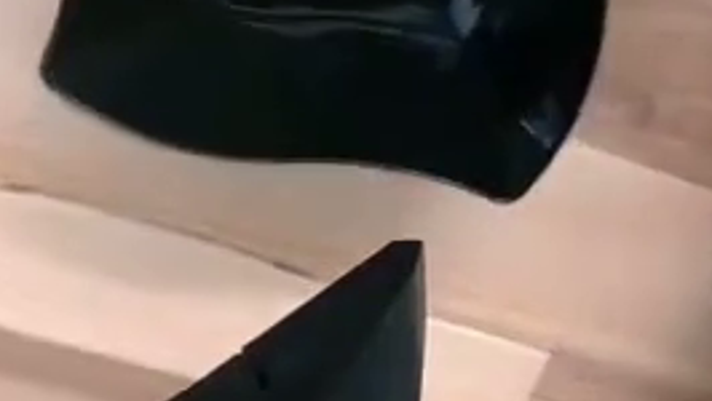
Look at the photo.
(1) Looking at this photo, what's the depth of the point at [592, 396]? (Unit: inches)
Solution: 8.9in
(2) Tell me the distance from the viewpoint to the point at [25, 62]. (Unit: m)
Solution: 0.189m
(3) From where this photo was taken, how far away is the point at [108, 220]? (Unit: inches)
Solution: 8.1in
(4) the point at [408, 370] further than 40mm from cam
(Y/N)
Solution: Y
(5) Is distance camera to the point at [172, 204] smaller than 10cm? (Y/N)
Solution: N
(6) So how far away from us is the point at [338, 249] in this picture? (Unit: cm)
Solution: 20.5cm
